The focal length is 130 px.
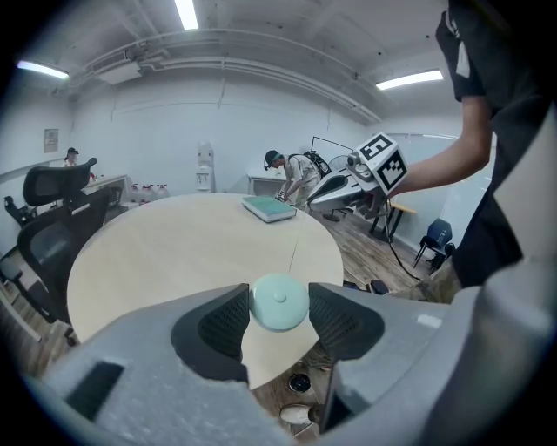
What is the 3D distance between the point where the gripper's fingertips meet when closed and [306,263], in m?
0.253

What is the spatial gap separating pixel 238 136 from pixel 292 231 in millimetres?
2636

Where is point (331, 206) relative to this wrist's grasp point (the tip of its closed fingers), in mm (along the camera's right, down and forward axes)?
(96, -78, 138)

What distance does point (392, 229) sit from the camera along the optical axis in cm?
214.3

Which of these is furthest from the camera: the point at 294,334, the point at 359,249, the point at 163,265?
the point at 359,249

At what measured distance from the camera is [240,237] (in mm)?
423

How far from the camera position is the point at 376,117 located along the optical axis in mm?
2415

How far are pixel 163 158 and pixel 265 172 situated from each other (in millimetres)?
2156

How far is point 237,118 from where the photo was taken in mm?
2177

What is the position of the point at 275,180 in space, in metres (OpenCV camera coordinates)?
(-0.052, -0.728, 2.418)

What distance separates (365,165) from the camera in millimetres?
207

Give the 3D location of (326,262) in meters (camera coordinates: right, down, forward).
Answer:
(0.139, 0.124, 0.353)

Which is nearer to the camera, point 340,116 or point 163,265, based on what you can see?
point 163,265

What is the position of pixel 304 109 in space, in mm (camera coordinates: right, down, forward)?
(595, -2524, 2467)

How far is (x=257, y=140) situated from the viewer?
2.468 meters

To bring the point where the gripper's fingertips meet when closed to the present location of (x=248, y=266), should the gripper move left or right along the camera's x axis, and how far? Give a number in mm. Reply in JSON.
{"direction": "left", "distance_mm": 81}

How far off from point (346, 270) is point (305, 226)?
123.0cm

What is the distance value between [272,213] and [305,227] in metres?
0.152

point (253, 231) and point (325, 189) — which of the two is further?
point (253, 231)

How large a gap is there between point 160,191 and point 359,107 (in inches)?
184.57

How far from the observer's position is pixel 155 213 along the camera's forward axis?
19.05 inches

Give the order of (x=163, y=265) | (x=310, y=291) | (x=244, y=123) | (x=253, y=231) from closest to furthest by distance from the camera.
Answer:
(x=310, y=291) < (x=163, y=265) < (x=253, y=231) < (x=244, y=123)

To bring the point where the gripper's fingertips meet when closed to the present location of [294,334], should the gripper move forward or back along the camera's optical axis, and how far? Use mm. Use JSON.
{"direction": "forward", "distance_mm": 64}

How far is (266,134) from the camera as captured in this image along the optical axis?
97.61 inches

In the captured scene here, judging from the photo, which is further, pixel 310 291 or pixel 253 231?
pixel 253 231

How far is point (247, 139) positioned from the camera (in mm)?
2405

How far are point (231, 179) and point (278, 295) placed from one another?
9.340 feet
